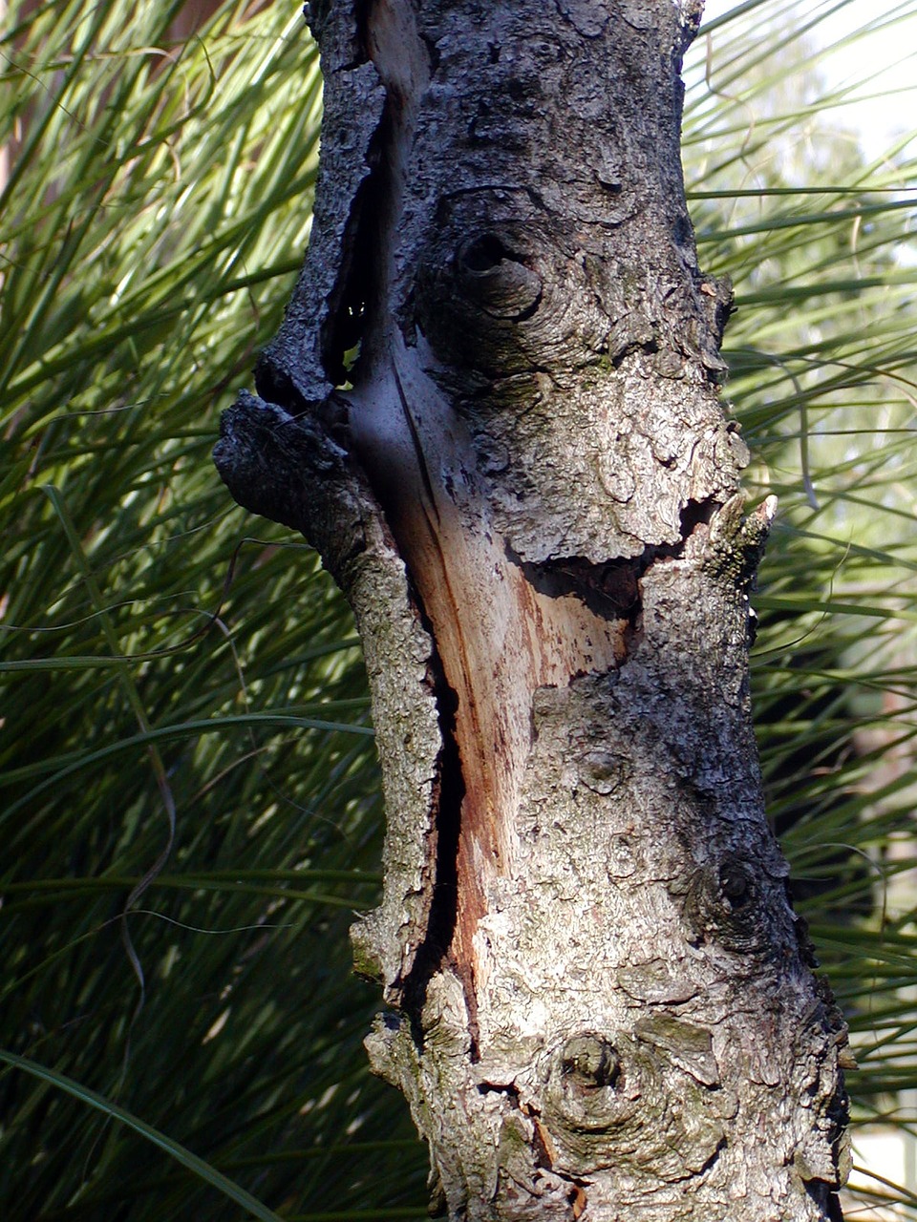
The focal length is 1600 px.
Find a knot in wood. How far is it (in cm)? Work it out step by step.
Location: (728, 906)
Edges: (710, 863), (746, 952)
Size in the image = √((746 - 710)² + (952 - 863)²) = 96 px
True size ≈ 3.0 cm
Depth = focal length · true size / size in the image = 1600 · 3.0 / 96 = 50.0 cm
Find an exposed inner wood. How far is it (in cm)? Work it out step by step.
Location: (471, 616)
Edges: (393, 337), (471, 968)
Size in the image = √((471 - 393)² + (968 - 337)²) = 636 px
True size ≈ 21.0 cm
Depth = focal length · true size / size in the image = 1600 · 21.0 / 636 = 52.8 cm
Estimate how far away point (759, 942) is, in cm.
49.4
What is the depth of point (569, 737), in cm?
50.8
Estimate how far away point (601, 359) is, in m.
0.517
